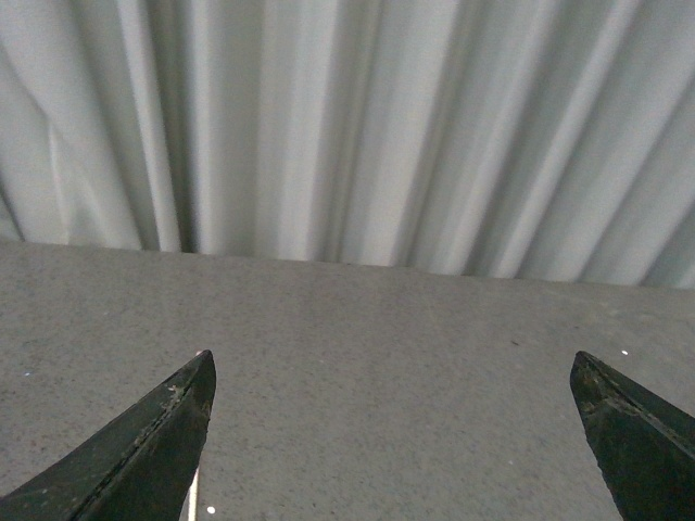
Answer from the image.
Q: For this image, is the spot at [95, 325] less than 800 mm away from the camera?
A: Yes.
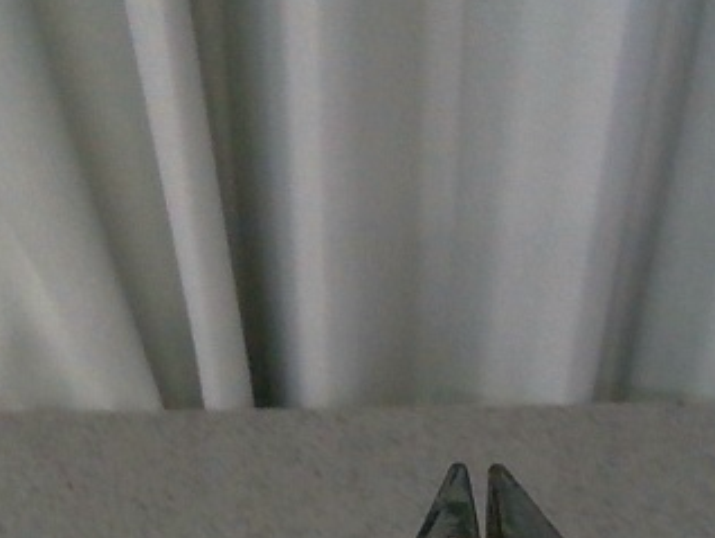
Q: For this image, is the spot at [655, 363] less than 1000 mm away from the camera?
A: Yes.
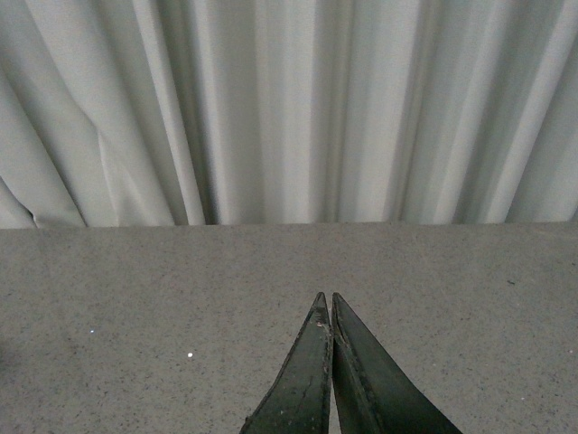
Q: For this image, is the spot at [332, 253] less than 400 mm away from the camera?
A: No.
